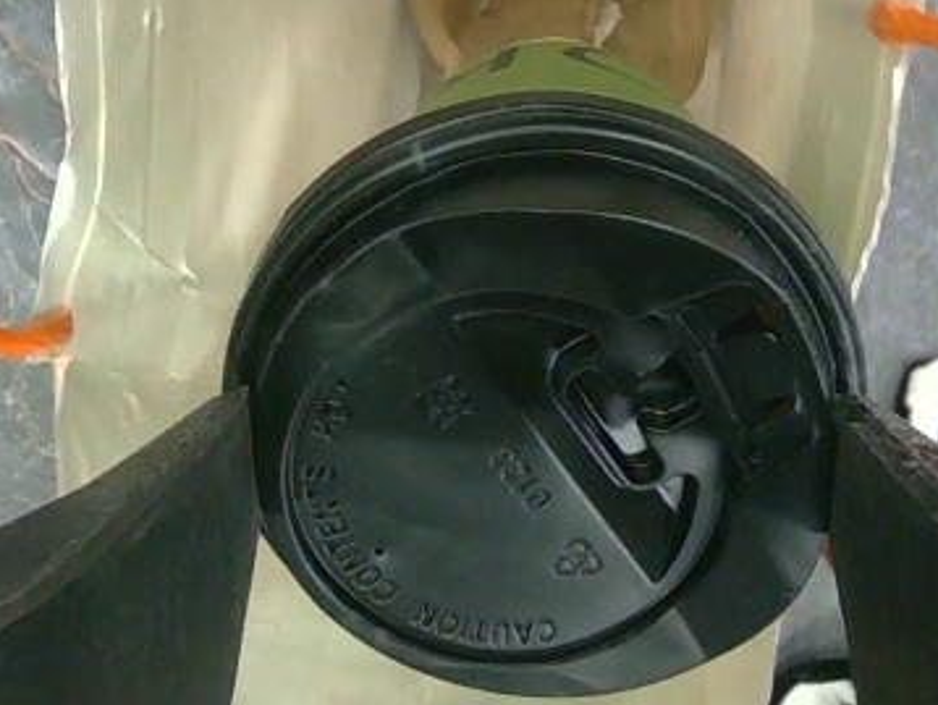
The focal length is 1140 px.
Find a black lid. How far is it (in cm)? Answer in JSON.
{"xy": [543, 360], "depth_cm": 14.1}
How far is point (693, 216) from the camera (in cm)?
13.7
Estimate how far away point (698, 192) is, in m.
0.140
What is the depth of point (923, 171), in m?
0.606
